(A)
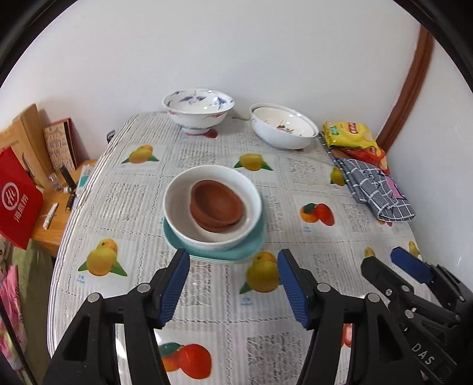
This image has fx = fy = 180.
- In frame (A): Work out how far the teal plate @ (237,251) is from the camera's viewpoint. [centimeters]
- 22.8 cm
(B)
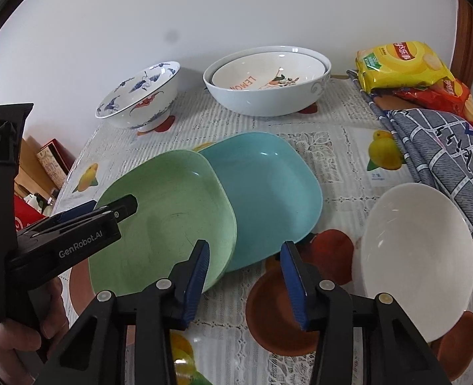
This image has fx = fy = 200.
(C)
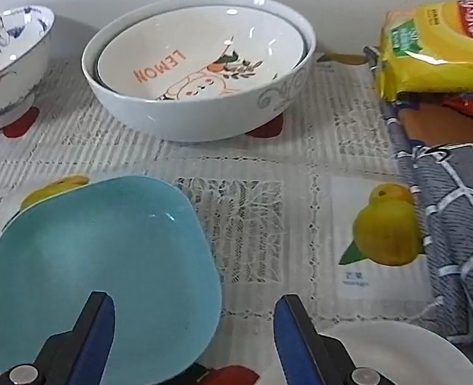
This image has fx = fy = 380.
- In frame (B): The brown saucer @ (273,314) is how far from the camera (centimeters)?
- 13.4 cm
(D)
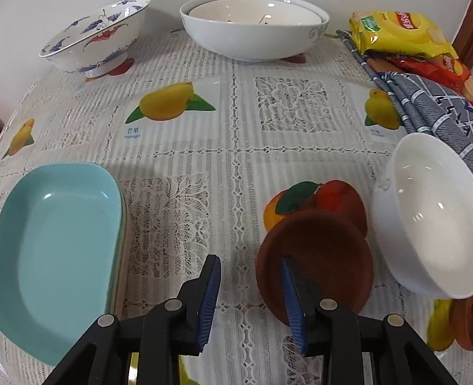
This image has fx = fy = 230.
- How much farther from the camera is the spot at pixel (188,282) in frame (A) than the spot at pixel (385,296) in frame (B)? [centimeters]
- 16.7 cm
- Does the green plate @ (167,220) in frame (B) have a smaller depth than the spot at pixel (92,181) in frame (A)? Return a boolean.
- true
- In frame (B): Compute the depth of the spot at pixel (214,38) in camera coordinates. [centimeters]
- 32.0 cm
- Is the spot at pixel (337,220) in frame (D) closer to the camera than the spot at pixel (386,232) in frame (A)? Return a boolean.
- true
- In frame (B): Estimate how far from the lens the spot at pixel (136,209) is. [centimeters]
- 17.6 cm
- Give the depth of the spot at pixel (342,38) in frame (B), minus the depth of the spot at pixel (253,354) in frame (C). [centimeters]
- 7.9 cm
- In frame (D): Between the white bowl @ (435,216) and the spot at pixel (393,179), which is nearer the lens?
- the spot at pixel (393,179)
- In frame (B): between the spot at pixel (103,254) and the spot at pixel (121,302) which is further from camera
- the spot at pixel (103,254)
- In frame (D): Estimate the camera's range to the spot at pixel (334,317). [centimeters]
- 6.5 cm
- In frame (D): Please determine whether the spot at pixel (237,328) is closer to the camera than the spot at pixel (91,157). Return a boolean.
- true
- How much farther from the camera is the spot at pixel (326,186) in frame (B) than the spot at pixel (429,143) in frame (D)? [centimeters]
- 7.7 cm
